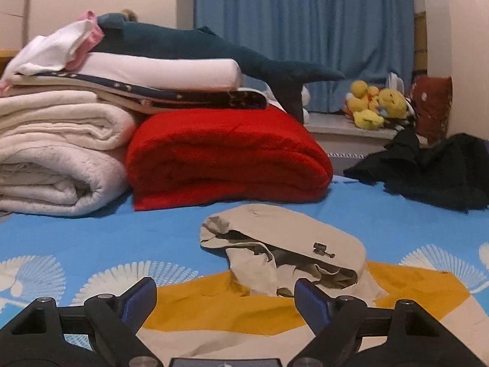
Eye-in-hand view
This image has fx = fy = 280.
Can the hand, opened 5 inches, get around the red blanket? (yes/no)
no
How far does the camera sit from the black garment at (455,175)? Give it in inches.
approximately 30.1 inches
